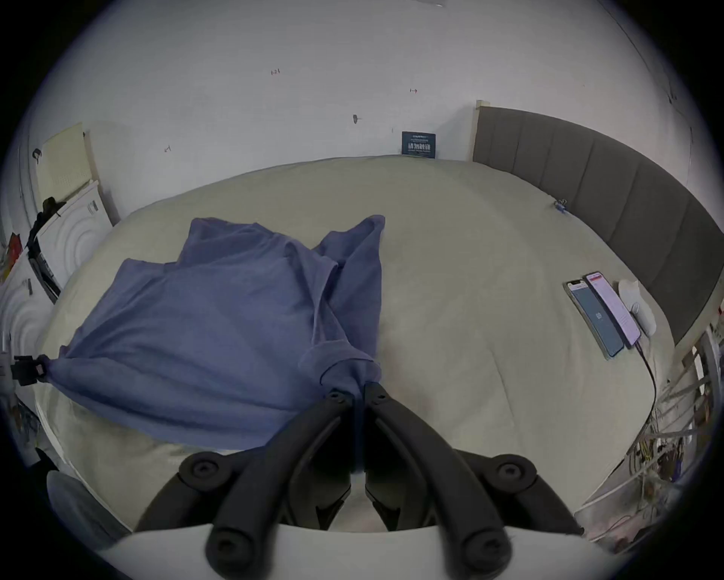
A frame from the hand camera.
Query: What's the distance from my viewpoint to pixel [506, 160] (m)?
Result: 0.616
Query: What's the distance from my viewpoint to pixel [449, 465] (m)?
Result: 0.045
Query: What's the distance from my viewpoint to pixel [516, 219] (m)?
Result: 0.359
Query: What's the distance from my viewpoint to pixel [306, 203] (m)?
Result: 0.415
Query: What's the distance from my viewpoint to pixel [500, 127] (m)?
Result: 0.591
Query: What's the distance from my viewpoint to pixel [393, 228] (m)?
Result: 0.328
